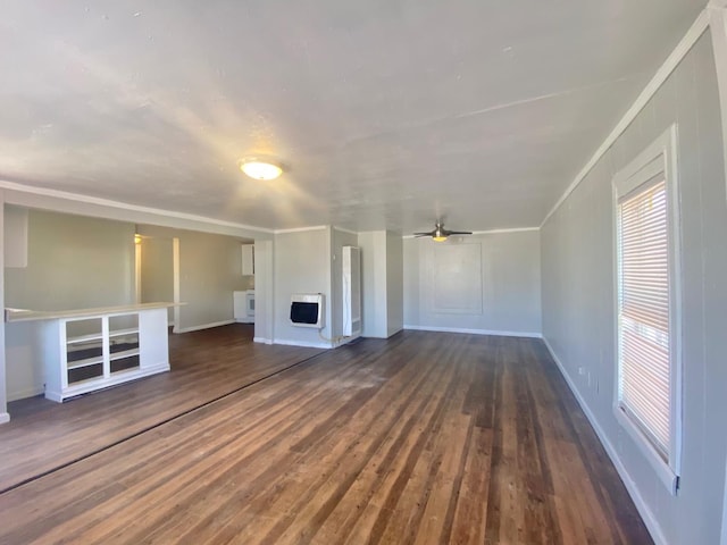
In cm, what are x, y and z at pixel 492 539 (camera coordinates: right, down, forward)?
(66, 137, 167)

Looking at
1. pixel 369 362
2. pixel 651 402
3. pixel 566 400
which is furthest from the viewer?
pixel 369 362

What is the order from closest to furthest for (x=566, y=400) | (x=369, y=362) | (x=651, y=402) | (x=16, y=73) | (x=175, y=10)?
(x=175, y=10)
(x=16, y=73)
(x=651, y=402)
(x=566, y=400)
(x=369, y=362)

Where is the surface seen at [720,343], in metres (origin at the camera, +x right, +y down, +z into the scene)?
(1.24, 0.25, 1.13)

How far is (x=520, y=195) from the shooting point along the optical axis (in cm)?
387

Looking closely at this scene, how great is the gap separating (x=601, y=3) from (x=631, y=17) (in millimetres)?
166

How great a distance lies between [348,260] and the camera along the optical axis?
6328mm

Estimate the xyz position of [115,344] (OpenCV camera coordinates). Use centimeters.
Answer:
(-418, 122, 550)

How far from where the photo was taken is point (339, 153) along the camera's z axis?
2404mm

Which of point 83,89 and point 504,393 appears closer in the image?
point 83,89

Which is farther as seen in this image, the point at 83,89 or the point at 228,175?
the point at 228,175

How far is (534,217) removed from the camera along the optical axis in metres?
5.51

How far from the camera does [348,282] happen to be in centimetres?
636

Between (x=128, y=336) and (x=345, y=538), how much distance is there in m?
6.35

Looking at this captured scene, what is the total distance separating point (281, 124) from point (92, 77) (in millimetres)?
859

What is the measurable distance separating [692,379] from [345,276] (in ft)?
17.5

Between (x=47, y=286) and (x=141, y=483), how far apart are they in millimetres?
4149

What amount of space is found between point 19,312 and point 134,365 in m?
1.55

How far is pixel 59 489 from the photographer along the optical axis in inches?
82.0

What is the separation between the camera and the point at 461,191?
3574 mm

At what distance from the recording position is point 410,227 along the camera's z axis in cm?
647

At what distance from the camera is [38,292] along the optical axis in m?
4.56

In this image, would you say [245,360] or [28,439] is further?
[245,360]
